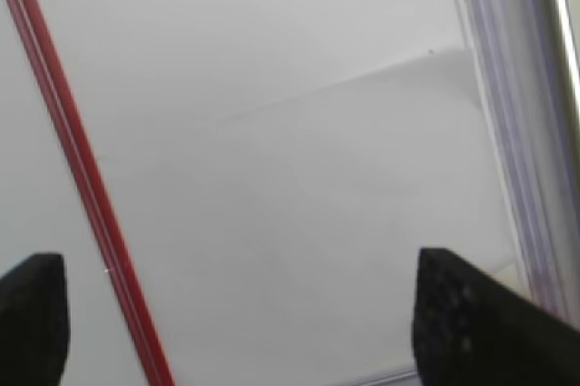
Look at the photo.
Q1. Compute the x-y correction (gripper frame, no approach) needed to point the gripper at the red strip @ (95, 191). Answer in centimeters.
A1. Left by 5.8cm and down by 3.5cm.

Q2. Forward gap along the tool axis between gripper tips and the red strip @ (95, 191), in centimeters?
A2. About 12.4cm.

